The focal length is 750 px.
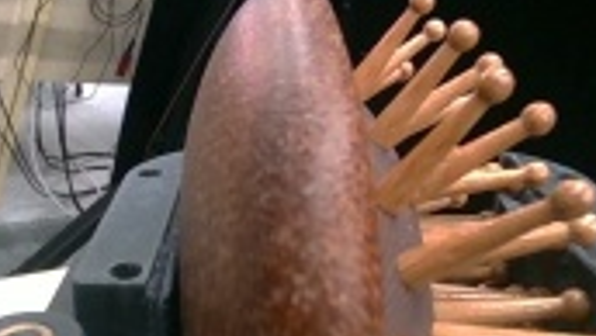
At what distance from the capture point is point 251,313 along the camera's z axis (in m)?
0.070

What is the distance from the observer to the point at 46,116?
1.842 m

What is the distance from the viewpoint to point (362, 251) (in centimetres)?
7.2

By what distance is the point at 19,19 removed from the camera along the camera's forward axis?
1.485 meters

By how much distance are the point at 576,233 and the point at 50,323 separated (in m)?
0.062

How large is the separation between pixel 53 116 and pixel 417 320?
187.4 centimetres

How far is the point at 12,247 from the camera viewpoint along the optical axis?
5.204 ft

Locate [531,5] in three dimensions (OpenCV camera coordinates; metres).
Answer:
(0.372, -0.260, 1.215)

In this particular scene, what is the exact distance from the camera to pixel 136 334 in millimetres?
82

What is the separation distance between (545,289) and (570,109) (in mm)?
1158

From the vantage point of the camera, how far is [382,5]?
1411 millimetres

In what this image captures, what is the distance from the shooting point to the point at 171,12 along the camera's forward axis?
4.550 ft

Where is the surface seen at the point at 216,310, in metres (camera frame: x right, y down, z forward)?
(-0.008, 0.014, 0.074)

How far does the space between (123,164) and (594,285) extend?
4.814 ft

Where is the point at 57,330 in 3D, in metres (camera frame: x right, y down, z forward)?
(-0.025, 0.017, 0.077)

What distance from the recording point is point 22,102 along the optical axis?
62.63 inches
